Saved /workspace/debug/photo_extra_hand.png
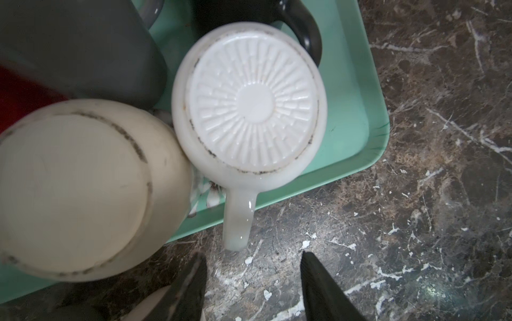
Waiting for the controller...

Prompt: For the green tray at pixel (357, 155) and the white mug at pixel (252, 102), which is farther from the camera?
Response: the green tray

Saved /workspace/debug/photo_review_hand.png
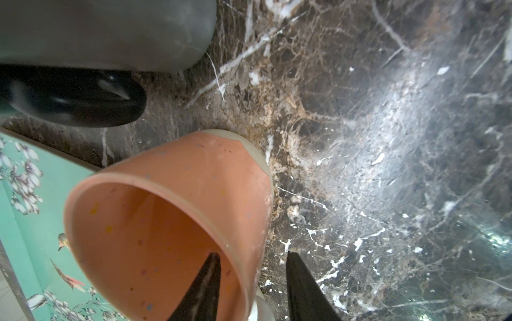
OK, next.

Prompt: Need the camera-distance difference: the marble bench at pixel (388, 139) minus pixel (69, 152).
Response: -7.6 cm

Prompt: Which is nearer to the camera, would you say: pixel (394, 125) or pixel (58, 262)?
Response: pixel (394, 125)

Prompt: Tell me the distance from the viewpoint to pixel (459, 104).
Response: 10.8 cm

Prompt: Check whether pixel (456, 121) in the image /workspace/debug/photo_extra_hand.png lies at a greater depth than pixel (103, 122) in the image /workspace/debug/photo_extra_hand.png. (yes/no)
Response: yes

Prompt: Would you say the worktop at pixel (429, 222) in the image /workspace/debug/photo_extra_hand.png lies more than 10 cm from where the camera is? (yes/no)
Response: yes

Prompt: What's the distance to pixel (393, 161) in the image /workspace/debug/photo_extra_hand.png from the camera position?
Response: 21.7 cm

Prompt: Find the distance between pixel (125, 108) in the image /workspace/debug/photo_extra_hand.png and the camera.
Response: 9.1 cm

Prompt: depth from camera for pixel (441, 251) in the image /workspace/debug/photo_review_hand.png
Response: 14.0 cm

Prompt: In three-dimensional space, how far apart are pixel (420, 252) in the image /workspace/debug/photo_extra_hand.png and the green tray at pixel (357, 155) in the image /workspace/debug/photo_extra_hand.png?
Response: 14.0 cm

